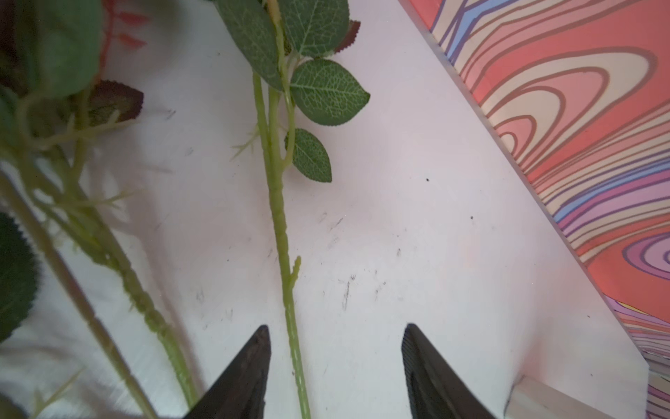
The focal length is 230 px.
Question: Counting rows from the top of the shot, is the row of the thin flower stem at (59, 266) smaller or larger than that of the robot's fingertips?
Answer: smaller

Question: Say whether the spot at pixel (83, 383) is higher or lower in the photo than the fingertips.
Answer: lower

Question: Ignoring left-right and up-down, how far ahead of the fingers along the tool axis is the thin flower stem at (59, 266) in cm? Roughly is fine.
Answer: 1

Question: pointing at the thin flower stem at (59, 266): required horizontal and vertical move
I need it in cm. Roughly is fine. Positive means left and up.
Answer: [11, 3]

